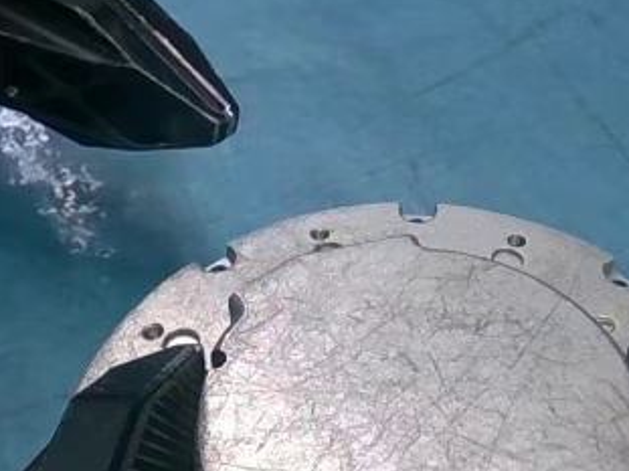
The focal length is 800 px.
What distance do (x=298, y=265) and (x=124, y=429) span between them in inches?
1.66

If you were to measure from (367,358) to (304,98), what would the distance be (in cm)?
13.9

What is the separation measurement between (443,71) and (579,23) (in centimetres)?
5.5

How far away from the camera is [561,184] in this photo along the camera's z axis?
0.20 meters

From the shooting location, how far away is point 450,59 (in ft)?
0.80

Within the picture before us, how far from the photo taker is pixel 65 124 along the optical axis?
154 millimetres

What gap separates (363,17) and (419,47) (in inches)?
0.98

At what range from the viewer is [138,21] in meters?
0.14

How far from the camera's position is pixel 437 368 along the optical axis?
10.0 centimetres

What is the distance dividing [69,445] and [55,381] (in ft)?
0.28

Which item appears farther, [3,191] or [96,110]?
[3,191]

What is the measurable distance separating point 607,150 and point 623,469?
13.8 centimetres

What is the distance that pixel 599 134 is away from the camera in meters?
0.22

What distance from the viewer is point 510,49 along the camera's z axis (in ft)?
0.81

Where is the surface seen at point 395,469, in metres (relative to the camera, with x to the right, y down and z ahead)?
(0.009, 0.027, 0.089)

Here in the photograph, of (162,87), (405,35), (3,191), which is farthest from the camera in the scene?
(405,35)

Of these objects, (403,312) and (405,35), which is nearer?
(403,312)

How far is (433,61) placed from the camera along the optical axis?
242 millimetres

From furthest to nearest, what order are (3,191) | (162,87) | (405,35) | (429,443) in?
(405,35)
(3,191)
(162,87)
(429,443)

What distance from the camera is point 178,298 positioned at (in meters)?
0.12

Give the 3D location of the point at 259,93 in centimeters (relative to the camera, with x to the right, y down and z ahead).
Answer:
(-1.6, -4.0, 23.1)

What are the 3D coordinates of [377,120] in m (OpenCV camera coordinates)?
(0.017, -0.032, 0.221)

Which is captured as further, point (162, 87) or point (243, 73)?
point (243, 73)
